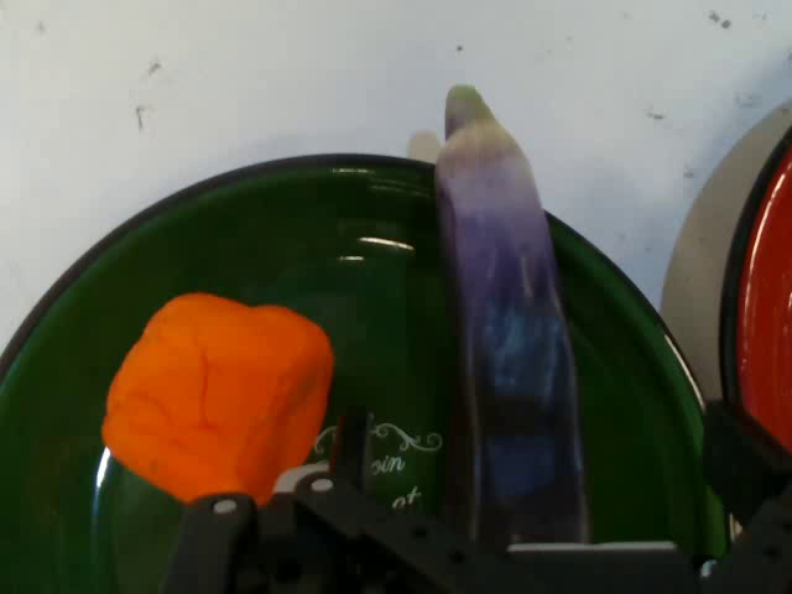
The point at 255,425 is 0.058 m above the work surface.
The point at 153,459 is 0.051 m above the work surface.
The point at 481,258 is 0.056 m above the work surface.
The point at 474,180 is 0.058 m above the work surface.
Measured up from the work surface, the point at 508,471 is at 0.050 m.
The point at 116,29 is 0.000 m above the work surface.
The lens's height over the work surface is 0.254 m.
